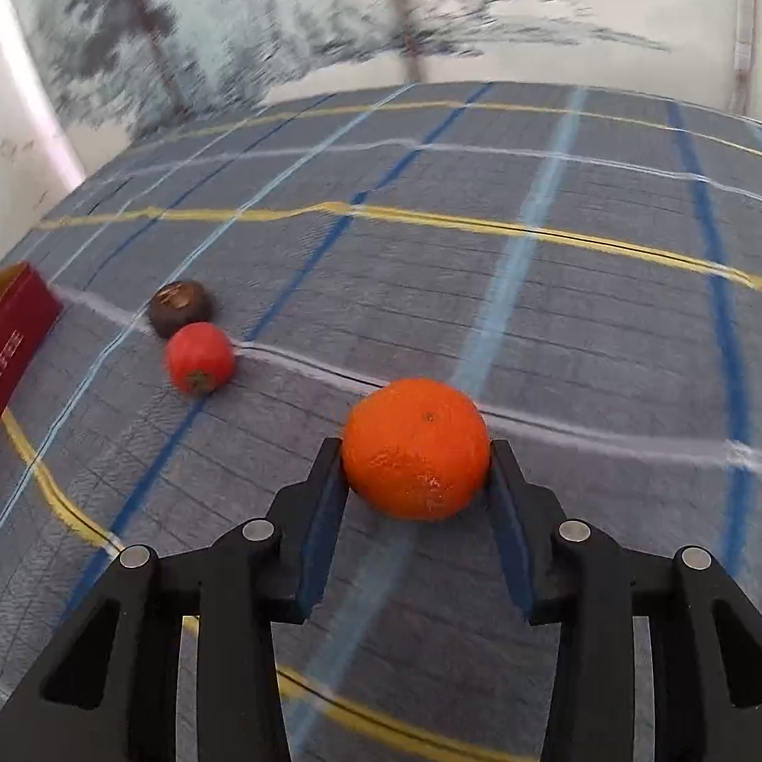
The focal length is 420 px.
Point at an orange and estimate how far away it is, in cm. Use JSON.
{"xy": [416, 448], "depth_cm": 10.0}
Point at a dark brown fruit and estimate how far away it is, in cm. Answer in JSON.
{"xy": [180, 306], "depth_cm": 19.0}
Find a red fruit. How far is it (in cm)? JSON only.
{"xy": [200, 359], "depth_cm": 15.7}
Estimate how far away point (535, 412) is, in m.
0.143
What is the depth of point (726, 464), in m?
0.112
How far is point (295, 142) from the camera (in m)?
0.372
